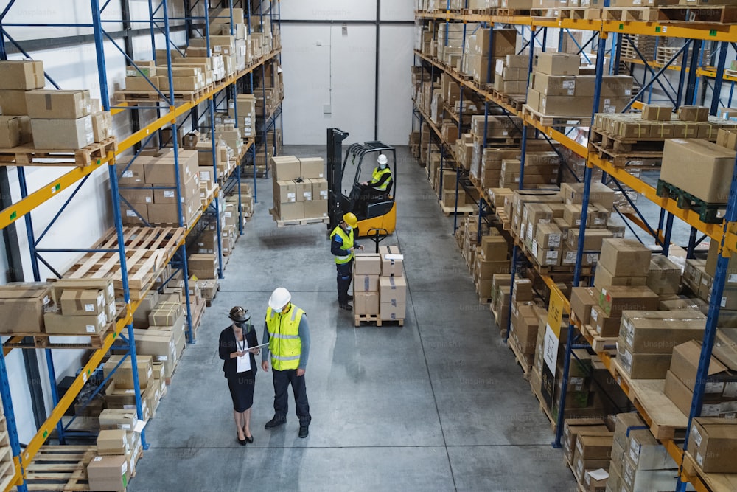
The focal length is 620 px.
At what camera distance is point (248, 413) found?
7.30 m

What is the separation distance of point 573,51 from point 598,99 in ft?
36.3

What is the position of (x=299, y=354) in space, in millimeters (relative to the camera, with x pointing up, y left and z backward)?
(-1258, 800, -7230)

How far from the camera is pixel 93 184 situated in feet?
28.2

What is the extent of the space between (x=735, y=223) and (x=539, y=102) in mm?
4457

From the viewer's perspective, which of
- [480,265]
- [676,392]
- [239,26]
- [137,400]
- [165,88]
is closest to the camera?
[676,392]

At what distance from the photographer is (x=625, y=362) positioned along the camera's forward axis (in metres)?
5.32

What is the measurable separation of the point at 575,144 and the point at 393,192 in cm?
853

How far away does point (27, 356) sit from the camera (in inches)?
262

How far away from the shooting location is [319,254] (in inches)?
526

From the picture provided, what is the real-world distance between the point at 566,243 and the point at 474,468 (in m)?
2.87

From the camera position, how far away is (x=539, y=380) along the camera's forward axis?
8102mm

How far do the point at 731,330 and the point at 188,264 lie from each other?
8736mm

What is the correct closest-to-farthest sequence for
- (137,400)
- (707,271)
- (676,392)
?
(676,392)
(707,271)
(137,400)

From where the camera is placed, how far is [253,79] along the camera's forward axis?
19.3m

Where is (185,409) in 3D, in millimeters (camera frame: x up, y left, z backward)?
(-2097, 2358, -8016)

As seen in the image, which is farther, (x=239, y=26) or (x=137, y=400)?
(x=239, y=26)

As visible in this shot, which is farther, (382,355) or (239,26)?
(239,26)

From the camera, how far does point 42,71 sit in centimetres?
594

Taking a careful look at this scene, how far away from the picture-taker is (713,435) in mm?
4121

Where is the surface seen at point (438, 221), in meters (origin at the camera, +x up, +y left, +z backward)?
(0.61, -1.76, -15.61)

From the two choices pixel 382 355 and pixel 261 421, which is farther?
pixel 382 355

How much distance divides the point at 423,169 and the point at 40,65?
51.4 feet
